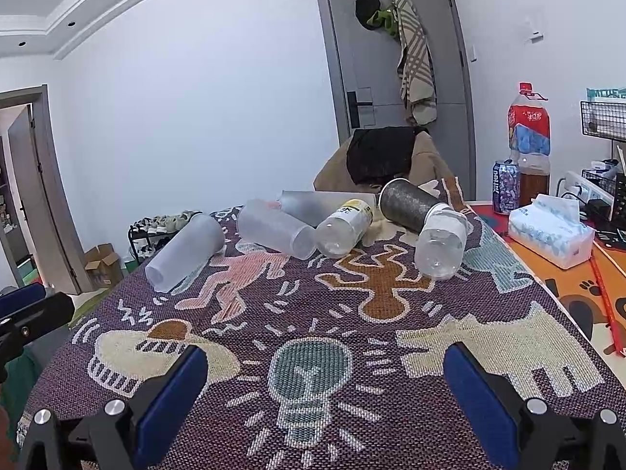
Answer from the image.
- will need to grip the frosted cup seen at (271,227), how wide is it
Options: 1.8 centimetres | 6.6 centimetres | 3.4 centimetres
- 6.6 centimetres
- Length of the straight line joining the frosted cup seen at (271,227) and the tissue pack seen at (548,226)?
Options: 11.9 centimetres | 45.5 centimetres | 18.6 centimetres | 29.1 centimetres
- 45.5 centimetres
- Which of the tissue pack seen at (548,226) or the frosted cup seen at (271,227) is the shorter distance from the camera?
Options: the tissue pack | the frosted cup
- the tissue pack
